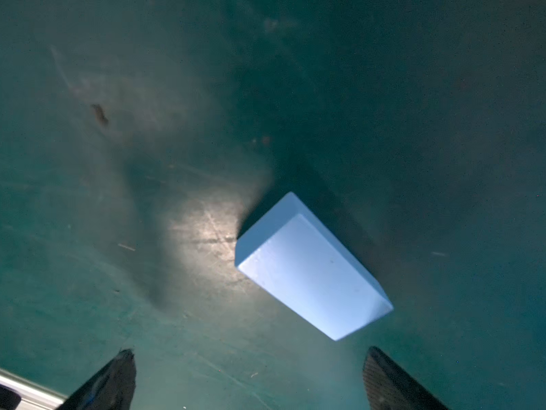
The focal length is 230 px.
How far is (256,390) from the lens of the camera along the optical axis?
0.508 feet

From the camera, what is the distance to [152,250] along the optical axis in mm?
89

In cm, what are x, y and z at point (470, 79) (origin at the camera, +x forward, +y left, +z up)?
(7.2, -5.5, 3.3)

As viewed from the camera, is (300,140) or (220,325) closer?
(300,140)

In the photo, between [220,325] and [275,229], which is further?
[220,325]

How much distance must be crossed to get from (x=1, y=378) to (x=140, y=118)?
193mm

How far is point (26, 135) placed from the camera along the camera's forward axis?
0.210 feet

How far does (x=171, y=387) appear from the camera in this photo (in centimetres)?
14.6

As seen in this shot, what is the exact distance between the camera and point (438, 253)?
0.344 ft

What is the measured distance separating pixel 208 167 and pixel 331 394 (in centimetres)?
17.8

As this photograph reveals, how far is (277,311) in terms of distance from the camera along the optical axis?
115 mm

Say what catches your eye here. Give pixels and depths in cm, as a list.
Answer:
- skewed blue block [312,267]: 8.0 cm

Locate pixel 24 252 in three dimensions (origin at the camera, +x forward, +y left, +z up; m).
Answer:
(0.084, 0.102, -0.018)

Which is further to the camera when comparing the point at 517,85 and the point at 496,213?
the point at 496,213

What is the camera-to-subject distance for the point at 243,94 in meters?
0.066

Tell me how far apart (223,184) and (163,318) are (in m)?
0.079

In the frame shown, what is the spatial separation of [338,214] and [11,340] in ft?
0.593

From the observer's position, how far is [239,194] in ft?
0.268
